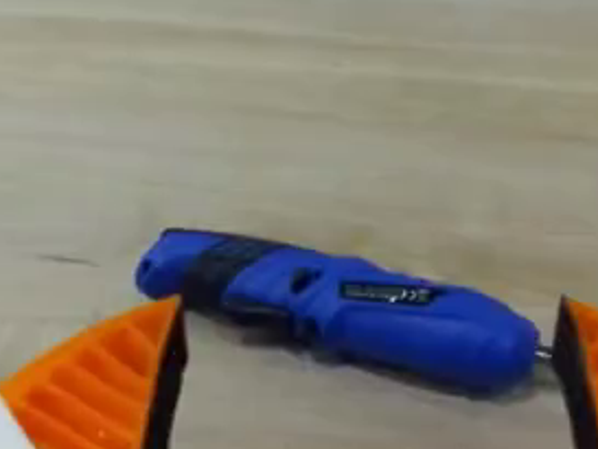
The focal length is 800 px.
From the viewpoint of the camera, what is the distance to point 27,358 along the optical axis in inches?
17.37

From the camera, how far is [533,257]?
0.436m

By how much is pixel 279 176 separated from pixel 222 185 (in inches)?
1.26

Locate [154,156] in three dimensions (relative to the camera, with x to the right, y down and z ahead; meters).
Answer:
(-0.080, -0.038, 0.461)

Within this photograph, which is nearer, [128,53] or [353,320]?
[353,320]

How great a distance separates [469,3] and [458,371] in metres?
0.228

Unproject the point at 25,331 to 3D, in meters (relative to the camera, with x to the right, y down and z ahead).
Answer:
(-0.146, 0.058, 0.440)

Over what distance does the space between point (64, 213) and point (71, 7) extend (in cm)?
13.1

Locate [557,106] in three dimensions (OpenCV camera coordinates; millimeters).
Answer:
(151, -69, 461)

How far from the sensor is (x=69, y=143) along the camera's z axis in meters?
0.464

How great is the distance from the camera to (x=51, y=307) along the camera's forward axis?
1.449 feet

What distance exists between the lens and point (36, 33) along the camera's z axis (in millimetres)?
489

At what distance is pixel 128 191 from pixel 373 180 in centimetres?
13.7

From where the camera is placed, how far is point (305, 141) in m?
0.460

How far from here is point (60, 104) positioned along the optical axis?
0.472m

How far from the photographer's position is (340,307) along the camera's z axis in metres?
0.388

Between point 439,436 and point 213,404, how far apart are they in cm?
12.3

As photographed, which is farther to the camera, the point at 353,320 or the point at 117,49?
the point at 117,49

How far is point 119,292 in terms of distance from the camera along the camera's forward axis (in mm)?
442

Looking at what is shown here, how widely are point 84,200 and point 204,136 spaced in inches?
2.96

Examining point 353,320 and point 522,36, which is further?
point 522,36
